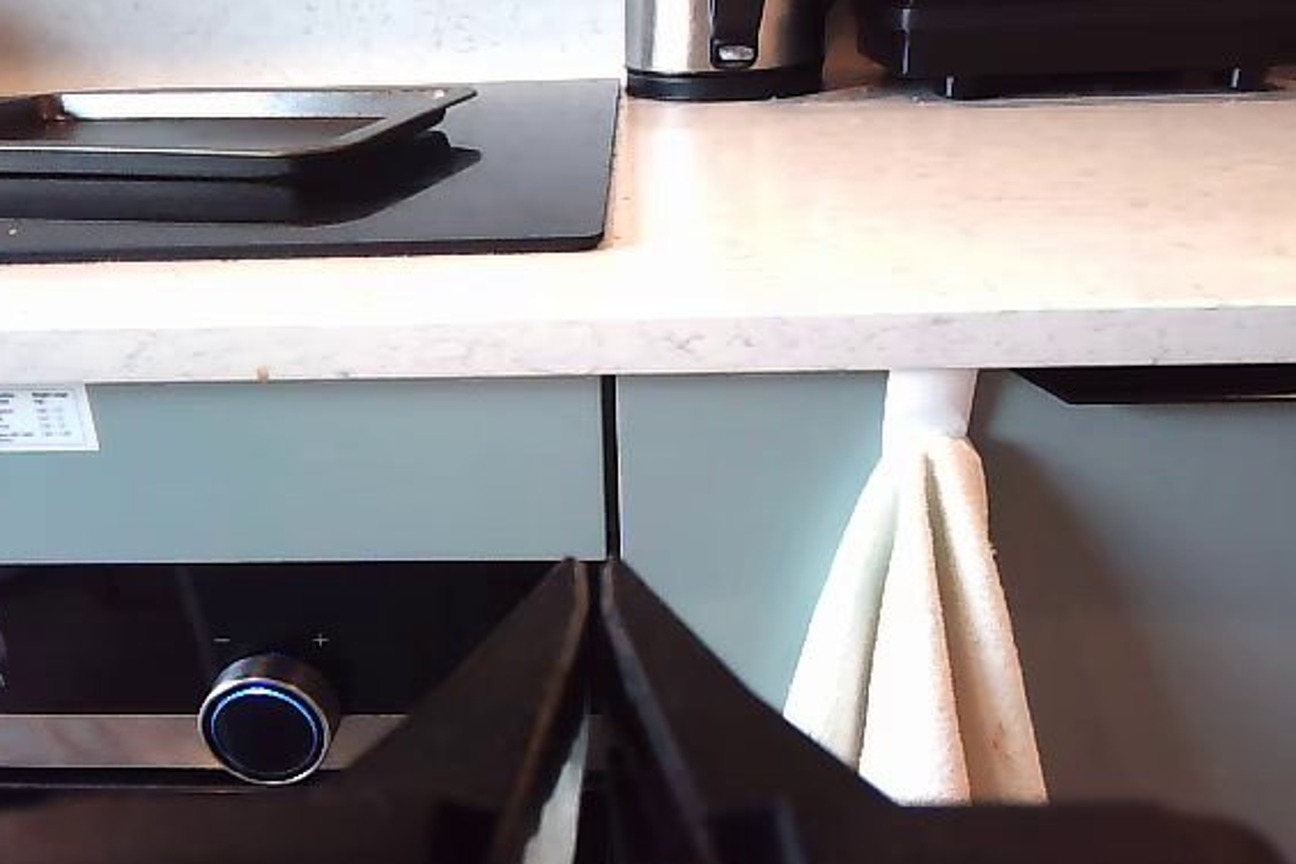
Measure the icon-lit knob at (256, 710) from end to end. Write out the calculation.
True size ≈ 4.9 cm
Opposite edges: (214, 684), (324, 751)
Size in pixels = √((324 − 214)² + (751 − 684)²) = 129 px
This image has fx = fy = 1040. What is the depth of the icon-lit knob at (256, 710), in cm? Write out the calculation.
Depth = focal length × true size ÷ size in pixels = 1040 × 4.9 ÷ 129 = 39.5 cm
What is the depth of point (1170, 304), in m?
0.307
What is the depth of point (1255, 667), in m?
0.383
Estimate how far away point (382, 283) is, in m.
0.360
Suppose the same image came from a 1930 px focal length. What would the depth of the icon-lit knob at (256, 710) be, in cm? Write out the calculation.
Depth = focal length × true size ÷ size in pixels = 1930 × 4.9 ÷ 129 = 73.3 cm
